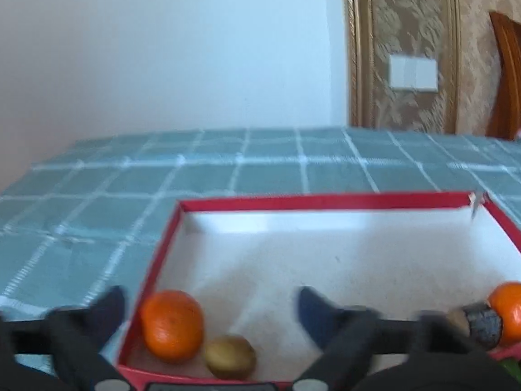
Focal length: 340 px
Question: With x set to the dark cut stub's center column, would img[:, :x] contain the orange at pixel x=172, y=325's center?
Answer: yes

Question: If the arm on the image's right takes whichever of the two is further right, which does it take, the dark cut stub or the orange at pixel x=172, y=325?
Answer: the dark cut stub

